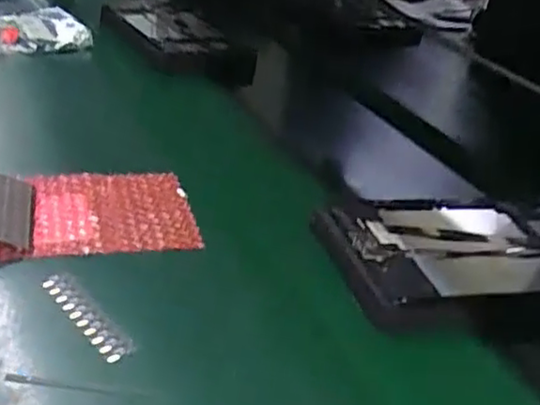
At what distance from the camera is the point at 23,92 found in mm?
903

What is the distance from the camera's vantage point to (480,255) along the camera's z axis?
585mm

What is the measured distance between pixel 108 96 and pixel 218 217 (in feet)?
0.712

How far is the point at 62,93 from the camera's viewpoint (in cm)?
88.5

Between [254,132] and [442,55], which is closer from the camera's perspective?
[254,132]

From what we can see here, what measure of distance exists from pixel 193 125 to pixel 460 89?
0.664m

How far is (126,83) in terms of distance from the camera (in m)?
0.890

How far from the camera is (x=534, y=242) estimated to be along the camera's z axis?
0.624 m

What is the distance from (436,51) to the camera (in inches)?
50.85

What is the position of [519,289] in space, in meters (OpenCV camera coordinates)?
(0.201, 0.071, 0.554)

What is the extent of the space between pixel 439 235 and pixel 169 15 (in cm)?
71.0

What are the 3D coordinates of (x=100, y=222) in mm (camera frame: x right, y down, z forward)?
(-143, 17, 563)

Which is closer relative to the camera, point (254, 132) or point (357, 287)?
point (357, 287)

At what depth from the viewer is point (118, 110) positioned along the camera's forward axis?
85.4 cm

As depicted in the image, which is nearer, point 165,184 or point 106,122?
point 165,184

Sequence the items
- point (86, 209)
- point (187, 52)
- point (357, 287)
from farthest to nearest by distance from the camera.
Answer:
point (187, 52)
point (86, 209)
point (357, 287)

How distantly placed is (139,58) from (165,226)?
46.1cm

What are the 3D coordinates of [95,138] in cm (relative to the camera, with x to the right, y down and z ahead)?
(-23.0, -8.4, 87.6)

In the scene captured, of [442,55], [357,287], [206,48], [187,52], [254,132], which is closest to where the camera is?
[357,287]

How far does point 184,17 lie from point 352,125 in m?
0.329

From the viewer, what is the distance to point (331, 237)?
22.56 inches

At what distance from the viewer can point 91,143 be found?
879mm

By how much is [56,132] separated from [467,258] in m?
0.573
